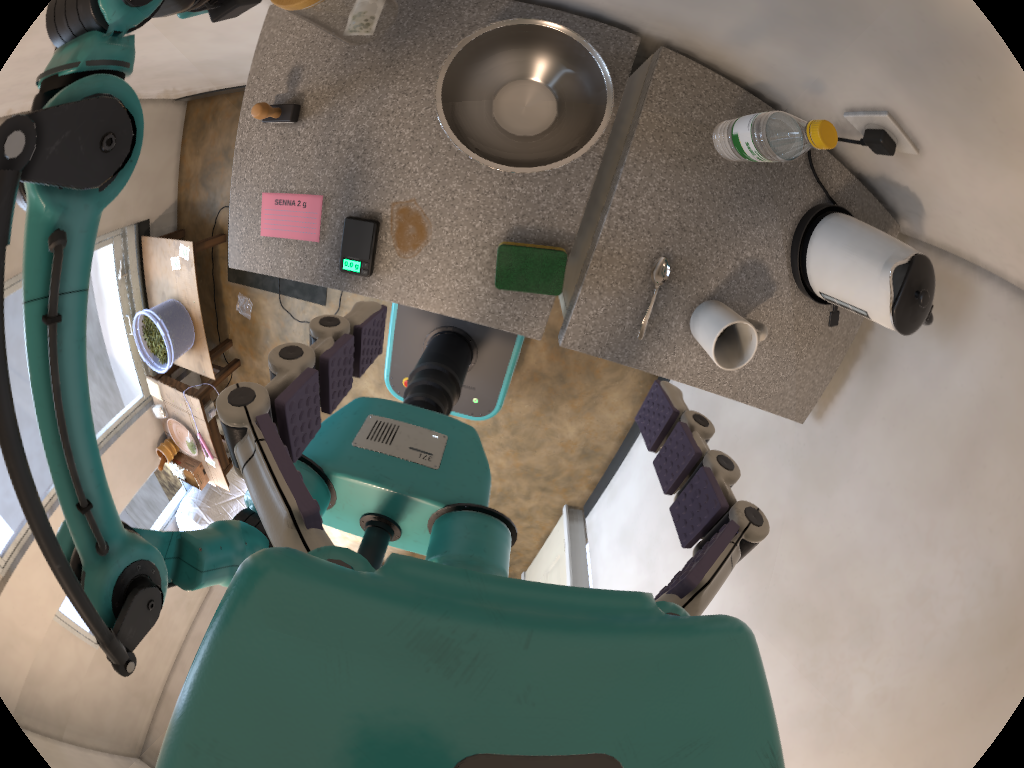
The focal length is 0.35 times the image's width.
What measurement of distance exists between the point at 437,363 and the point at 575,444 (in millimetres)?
979

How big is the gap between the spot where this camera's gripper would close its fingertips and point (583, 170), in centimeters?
40.5

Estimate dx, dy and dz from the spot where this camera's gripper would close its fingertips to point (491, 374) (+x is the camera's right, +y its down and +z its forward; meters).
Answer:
(-0.077, -0.026, 1.146)

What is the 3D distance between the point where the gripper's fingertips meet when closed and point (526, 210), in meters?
0.388

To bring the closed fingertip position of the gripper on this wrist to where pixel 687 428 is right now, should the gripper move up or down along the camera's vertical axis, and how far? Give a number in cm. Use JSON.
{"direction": "down", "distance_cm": 2.4}

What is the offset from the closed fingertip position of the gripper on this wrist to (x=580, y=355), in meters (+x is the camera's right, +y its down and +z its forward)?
(0.285, -0.112, 1.353)

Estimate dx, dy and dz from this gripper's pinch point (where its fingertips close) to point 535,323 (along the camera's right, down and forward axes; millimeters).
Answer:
(33, -85, 400)

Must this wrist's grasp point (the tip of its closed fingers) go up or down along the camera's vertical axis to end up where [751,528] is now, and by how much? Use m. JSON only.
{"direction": "down", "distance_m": 0.049}

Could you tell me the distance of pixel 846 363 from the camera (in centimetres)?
57.6

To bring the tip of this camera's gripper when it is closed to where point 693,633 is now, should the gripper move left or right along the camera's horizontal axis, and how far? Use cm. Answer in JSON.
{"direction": "right", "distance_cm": 2.4}

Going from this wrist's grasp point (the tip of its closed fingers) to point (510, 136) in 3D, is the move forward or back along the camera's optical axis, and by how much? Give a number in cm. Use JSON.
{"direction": "forward", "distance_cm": 25.1}

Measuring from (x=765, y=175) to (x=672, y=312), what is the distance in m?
0.279

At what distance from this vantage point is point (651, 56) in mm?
352

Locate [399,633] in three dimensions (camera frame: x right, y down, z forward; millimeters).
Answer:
(-13, 28, 33)

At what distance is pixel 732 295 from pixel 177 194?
231.9 cm

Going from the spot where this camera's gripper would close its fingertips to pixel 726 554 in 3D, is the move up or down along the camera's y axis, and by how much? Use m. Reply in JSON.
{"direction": "down", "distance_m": 0.051}

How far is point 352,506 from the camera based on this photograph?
2.061 feet

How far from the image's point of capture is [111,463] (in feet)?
3.182

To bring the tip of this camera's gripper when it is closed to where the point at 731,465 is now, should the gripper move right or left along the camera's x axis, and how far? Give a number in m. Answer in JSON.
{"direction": "right", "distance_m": 0.071}

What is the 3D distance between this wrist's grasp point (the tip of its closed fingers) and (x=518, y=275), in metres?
0.359
